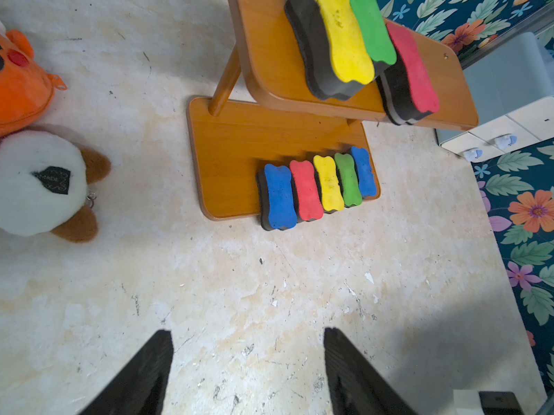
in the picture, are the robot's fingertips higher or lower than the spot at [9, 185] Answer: lower
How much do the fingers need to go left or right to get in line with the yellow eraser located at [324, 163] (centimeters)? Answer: right by 9.4 centimeters
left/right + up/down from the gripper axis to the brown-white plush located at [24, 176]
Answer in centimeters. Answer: left by 15.8 centimeters, up by 3.5 centimeters
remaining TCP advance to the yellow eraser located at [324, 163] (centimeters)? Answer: ~23.6 centimeters
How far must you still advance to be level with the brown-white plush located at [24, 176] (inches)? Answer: ~3.6 inches
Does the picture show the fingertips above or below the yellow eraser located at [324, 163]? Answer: below
